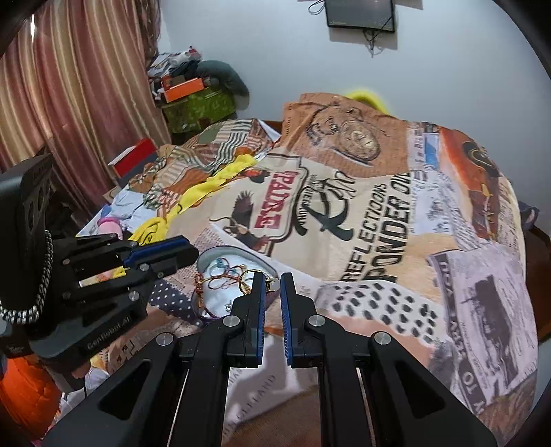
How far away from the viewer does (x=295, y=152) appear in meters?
0.523

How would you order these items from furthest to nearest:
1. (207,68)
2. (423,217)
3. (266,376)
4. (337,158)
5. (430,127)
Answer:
(207,68), (430,127), (337,158), (423,217), (266,376)

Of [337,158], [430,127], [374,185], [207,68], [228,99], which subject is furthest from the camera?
[228,99]

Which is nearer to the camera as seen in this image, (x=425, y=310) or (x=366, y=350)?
(x=366, y=350)

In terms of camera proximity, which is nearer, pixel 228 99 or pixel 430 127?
pixel 430 127

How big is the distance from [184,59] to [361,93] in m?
1.281

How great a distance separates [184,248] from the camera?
16.2 centimetres

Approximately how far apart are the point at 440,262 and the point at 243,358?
0.803 ft

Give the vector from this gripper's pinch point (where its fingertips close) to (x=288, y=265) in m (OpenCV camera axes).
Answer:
(0.025, 0.013, 0.146)

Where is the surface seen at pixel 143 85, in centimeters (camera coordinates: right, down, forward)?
(-102.4, -117.1, 123.0)

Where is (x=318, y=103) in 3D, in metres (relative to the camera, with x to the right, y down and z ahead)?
(0.148, -0.371, 0.546)

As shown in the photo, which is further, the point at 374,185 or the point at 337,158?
the point at 337,158

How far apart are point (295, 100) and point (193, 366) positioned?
5.379 ft

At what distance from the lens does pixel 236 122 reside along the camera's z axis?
1.015m

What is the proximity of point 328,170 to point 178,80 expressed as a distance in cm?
137.3

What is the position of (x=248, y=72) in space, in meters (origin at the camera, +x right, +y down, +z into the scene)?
(-0.158, -1.210, 1.328)

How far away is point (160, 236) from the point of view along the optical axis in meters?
0.480

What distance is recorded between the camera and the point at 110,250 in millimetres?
138

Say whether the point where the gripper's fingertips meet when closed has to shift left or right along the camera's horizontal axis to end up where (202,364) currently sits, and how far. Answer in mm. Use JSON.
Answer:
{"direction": "left", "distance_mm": 22}

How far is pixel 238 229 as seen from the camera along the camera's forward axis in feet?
1.042

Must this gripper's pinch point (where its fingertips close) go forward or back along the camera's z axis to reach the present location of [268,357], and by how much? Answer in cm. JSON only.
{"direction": "forward", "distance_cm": 3.3}

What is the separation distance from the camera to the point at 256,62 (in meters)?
1.236

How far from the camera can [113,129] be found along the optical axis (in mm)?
1228

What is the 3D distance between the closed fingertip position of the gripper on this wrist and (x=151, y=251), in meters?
0.096

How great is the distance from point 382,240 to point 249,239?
0.192m

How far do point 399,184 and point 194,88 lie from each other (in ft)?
4.751

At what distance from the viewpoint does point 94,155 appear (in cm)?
115.2
